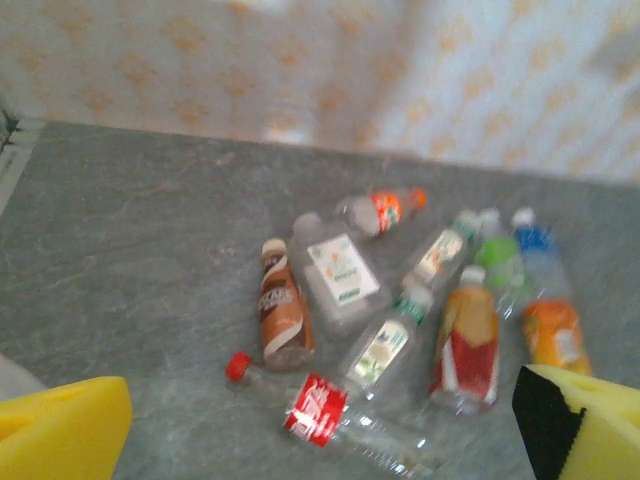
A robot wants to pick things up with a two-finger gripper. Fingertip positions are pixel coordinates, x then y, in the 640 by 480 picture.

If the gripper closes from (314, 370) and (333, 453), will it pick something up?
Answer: Yes

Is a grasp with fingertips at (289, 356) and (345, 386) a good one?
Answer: No

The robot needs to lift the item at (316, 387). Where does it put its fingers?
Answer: [[284, 394], [343, 428]]

